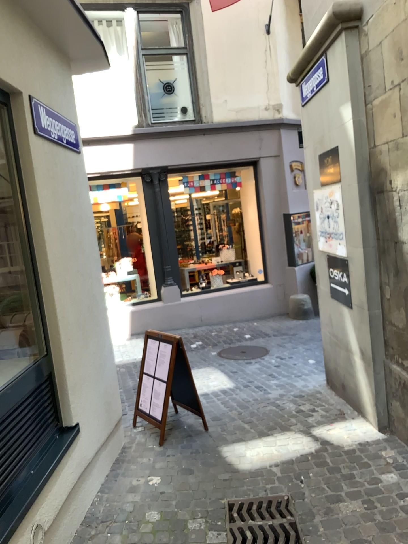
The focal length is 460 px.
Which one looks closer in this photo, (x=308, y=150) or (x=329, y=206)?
(x=329, y=206)

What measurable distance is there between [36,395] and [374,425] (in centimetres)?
248

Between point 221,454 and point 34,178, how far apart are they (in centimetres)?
227

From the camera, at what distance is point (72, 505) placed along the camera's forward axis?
2.48m

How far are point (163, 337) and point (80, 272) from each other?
1110mm

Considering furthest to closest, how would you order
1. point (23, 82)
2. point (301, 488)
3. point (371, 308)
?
point (371, 308)
point (301, 488)
point (23, 82)

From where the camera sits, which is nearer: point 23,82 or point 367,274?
point 23,82

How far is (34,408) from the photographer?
2326 millimetres

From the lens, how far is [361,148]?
3.10 metres

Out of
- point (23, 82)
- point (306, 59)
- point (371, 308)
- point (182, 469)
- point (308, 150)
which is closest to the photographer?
point (23, 82)

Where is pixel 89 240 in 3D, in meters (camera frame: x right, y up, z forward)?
(-0.85, 0.22, 3.37)

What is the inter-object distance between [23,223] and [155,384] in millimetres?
1920

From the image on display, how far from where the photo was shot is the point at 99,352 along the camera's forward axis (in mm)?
3365

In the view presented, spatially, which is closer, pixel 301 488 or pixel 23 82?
pixel 23 82

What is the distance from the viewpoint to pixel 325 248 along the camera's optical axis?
399 centimetres

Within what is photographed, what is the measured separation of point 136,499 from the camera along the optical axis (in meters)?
2.79

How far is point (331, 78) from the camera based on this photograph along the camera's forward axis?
3445mm

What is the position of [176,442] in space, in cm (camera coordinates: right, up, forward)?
(-22, -134, 357)

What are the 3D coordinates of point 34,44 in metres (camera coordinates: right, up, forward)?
(-1.01, 1.33, 2.69)

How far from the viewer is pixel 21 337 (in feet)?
8.73

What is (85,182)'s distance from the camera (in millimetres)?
3482

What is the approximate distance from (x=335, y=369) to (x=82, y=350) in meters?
2.45

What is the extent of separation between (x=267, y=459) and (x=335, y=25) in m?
3.09
